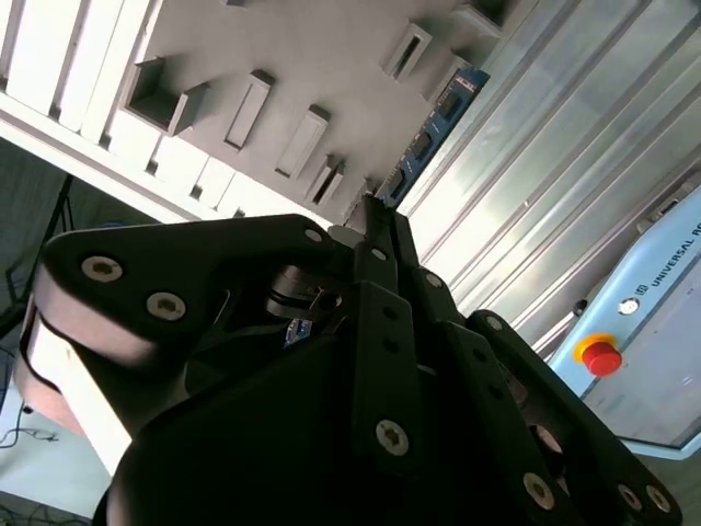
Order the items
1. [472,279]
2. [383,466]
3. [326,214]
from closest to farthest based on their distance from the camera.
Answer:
[383,466] → [326,214] → [472,279]

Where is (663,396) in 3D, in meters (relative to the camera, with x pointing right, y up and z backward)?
(0.315, -0.137, -0.429)

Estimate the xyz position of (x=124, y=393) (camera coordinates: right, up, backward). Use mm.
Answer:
(-36, -22, -70)

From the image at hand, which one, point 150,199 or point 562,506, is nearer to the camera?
point 562,506

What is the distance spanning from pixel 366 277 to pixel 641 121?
32.6 cm

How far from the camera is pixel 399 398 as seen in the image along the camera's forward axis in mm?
75

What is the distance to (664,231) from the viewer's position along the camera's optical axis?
32.4 centimetres

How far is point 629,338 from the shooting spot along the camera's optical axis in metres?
0.376

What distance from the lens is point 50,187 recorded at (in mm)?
1236

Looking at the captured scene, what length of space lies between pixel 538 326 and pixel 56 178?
1323 mm

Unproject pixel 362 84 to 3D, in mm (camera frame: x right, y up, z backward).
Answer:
(9, 126, -312)

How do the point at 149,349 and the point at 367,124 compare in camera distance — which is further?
the point at 367,124

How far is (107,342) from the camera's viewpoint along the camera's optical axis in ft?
0.230

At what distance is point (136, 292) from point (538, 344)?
44.1 cm

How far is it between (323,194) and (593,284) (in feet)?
0.868

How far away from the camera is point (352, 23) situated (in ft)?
0.958

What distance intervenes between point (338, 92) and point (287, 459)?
11.52 inches

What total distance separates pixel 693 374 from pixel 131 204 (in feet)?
1.801

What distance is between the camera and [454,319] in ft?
0.387

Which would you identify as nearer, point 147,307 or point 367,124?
point 147,307

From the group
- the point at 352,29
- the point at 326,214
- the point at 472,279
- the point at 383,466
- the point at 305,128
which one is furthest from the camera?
the point at 472,279

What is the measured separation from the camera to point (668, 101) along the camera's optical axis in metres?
0.319

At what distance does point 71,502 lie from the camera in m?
1.771
